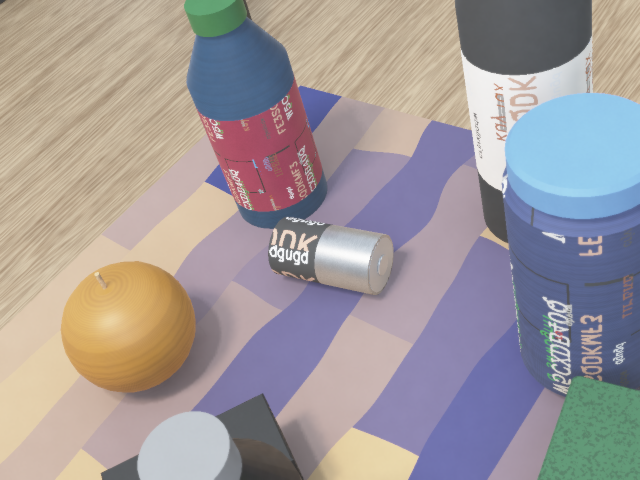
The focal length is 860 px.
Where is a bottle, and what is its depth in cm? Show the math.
Pixel: (253, 114)
Opposite edges: (202, 123), (299, 92)
Span in the image = sqrt((299 - 202)^2 + (123 - 92)^2) = 102 px
Physical span ≈ 5.6 cm
Distance = focal length * physical span / span in the image = 860 * 5.6 / 102 = 47.2 cm
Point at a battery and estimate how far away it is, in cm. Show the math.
Pixel: (331, 255)
Opposite edges: (269, 242), (391, 266)
Span in the image = sqrt((391 - 269)^2 + (266 - 242)^2) = 124 px
Physical span ≈ 6.7 cm
Distance = focal length * physical span / span in the image = 860 * 6.7 / 124 = 46.5 cm
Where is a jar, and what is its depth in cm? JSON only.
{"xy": [576, 238], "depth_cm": 31.5}
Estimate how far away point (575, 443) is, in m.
0.344
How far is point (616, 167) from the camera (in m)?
0.306
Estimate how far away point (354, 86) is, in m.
1.662
